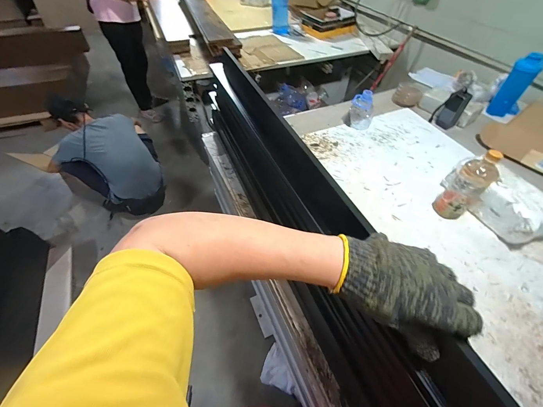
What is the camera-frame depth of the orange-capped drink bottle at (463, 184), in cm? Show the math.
Edge pixels: (499, 151), (436, 213)
Actual span across the line of sight ≈ 22.5 cm
Span in pixels = sqrt((499 - 436)^2 + (213 - 151)^2) = 88 px
Focal length ≈ 260 px
Distance from the camera = focal length * actual span / span in pixels = 260 * 22.5 / 88 = 66.5 cm
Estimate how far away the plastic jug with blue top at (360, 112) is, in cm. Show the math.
Edge pixels: (365, 89), (360, 130)
Actual span across the line of sight ≈ 15.2 cm
Span in pixels = sqrt((365 - 360)^2 + (130 - 89)^2) = 41 px
Distance from the camera = focal length * actual span / span in pixels = 260 * 15.2 / 41 = 96.4 cm
